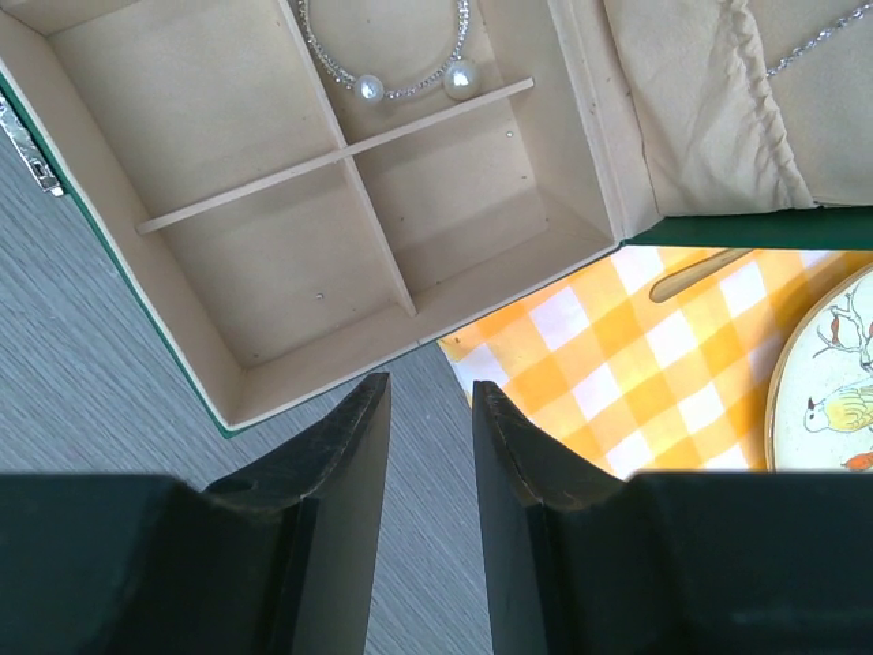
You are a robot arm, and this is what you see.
Left or right: which way must the jaws travel to line up with the orange checkered cloth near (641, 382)?
Right.

Q: how far are the fingertips from the plate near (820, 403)? Give it in centimeters. No need to be exact. Don't use digits.
Thirty centimetres.

Is the tiny round stud near (461, 81) on the gripper's right or left side?
Right.

